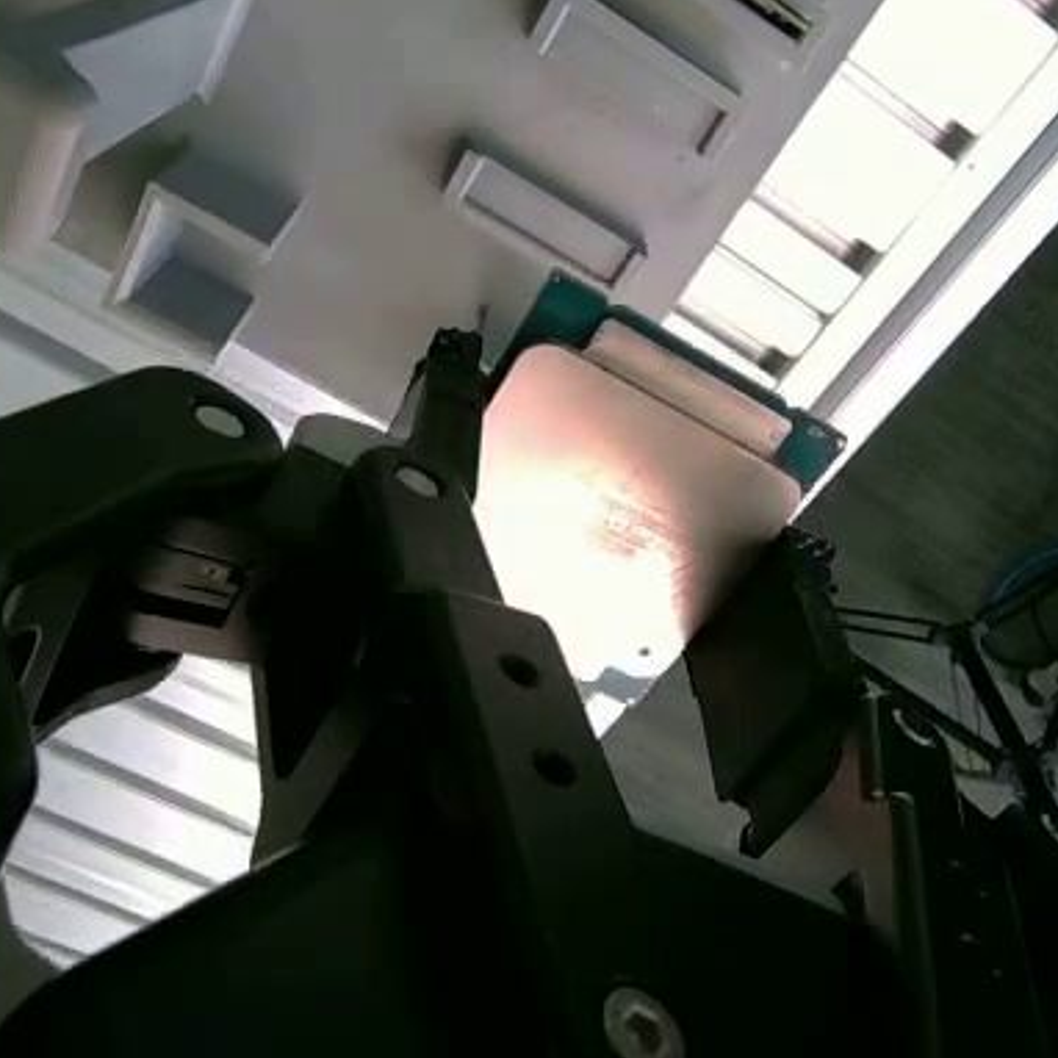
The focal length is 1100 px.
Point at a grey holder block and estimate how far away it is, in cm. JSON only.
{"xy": [209, 225], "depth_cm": 27.7}
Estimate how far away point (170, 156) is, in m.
0.306
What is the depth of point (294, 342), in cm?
33.5
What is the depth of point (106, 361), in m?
0.348
